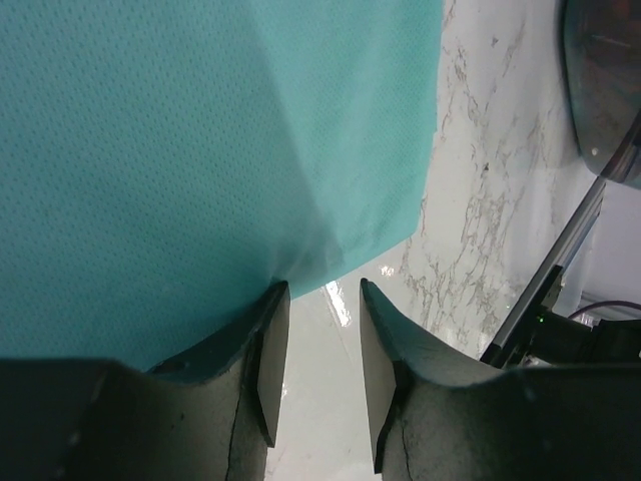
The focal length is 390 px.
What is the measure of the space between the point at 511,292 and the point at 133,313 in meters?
0.41

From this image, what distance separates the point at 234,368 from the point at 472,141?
22.6 centimetres

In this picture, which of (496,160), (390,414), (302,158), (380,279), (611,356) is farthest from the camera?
(611,356)

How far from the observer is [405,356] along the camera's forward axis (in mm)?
82

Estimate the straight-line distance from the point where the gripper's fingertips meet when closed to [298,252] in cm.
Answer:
2.0

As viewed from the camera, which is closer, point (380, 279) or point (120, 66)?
point (120, 66)

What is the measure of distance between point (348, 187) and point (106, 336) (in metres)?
0.10

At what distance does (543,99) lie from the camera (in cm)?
32.0

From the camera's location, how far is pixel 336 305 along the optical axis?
0.20m

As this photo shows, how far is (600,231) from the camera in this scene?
700mm

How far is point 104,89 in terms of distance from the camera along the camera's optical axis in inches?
3.44

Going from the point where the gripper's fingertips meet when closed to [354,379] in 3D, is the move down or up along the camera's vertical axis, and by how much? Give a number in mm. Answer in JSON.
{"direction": "down", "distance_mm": 62}

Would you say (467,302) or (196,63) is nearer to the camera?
(196,63)

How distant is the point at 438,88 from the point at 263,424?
0.18 m

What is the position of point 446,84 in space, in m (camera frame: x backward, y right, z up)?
(-0.208, 0.064, 0.084)

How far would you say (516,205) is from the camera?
1.146 ft

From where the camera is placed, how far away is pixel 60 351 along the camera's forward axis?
97 mm

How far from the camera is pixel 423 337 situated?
0.10 m

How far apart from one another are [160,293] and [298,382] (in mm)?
103

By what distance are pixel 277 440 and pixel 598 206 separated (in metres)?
0.68

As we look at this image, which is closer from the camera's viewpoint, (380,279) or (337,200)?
(337,200)

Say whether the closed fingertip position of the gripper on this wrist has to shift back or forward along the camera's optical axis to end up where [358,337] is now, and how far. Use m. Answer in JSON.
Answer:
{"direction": "forward", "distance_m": 0.070}

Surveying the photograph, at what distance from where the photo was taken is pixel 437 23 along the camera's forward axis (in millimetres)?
168

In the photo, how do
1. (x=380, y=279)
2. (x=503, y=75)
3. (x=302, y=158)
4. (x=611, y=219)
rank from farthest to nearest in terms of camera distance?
(x=611, y=219) → (x=503, y=75) → (x=380, y=279) → (x=302, y=158)

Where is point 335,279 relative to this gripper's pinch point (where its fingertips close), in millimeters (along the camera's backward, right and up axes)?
(-37, 6, 1)

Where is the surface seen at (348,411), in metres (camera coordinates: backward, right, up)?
(-0.238, 0.013, -0.103)

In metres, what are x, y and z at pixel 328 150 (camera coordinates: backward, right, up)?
(-0.150, 0.001, 0.035)
